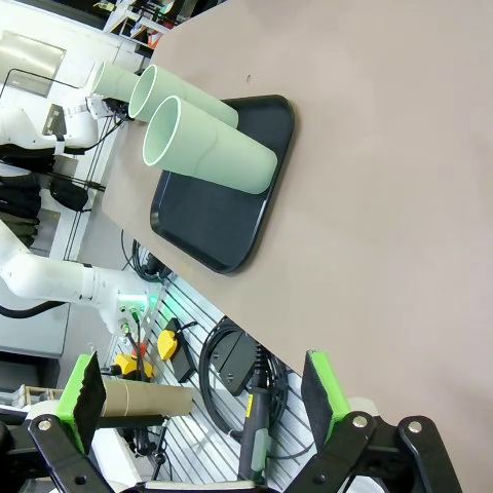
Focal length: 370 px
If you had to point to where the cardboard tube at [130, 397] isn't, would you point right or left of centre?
Right.
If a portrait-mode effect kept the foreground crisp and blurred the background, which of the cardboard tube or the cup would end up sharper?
The cup.
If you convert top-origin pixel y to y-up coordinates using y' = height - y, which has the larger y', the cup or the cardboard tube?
The cup.
